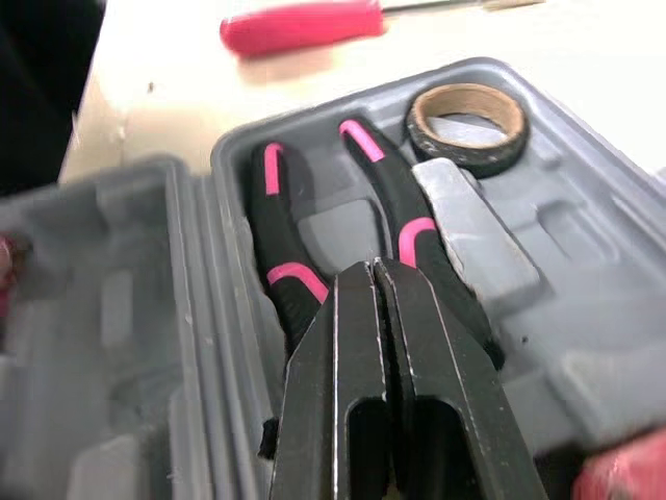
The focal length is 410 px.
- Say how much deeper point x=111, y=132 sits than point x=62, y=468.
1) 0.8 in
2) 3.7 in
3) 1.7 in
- 2
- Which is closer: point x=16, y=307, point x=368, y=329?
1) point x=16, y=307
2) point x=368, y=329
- 2
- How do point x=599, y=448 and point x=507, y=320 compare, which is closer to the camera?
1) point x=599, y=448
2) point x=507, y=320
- 1
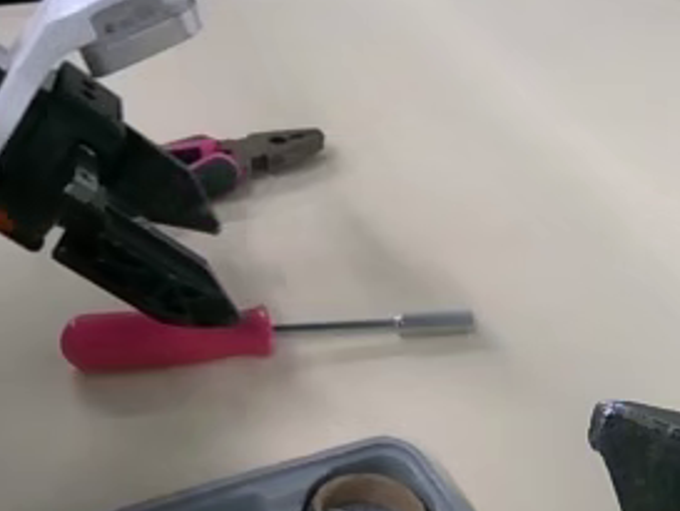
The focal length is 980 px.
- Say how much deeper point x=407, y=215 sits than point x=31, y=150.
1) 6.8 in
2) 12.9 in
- 1
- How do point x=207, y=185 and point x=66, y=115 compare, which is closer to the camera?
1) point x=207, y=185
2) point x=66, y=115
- 2
